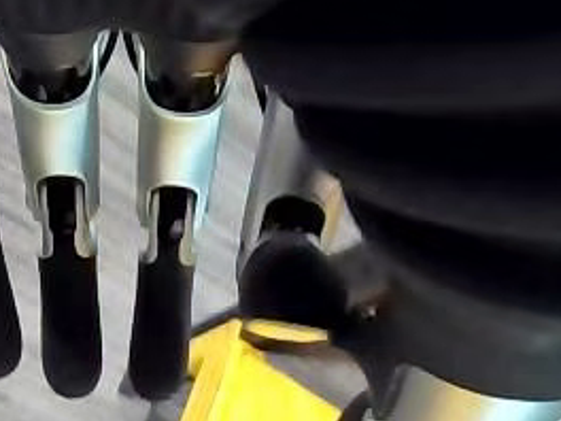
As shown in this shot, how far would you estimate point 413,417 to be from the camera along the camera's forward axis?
0.116 m

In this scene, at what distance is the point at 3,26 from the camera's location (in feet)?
0.259

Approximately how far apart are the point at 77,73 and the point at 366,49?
7.0cm

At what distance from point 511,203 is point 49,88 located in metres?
0.085

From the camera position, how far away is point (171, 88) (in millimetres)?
118

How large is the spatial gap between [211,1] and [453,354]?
0.193 feet

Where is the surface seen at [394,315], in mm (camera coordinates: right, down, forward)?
(18, 17, 104)

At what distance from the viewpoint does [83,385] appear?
0.138 metres

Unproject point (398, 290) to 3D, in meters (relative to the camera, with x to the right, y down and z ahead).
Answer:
(0.016, 0.012, 0.094)

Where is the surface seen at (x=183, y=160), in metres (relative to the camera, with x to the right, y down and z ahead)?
(-0.019, -0.009, 0.128)

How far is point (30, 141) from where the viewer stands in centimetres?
12.5

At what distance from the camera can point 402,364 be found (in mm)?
110

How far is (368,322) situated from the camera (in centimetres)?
12.6

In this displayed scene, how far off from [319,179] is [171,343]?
1.82 inches

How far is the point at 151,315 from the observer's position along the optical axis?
5.28 inches

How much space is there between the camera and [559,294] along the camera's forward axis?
0.230 ft
